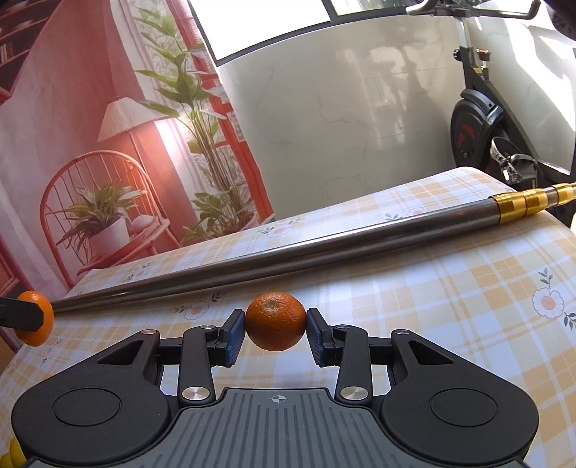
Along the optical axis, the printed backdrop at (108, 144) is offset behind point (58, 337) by 35.7 centimetres.
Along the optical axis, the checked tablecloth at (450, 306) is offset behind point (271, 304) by 2.6 centimetres.
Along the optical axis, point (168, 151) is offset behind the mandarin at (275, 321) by 74.0 centimetres.
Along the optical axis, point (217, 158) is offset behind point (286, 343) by 89.8 centimetres.
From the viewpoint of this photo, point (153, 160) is 83.3 centimetres away.
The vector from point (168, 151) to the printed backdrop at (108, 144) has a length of 22.9 centimetres.
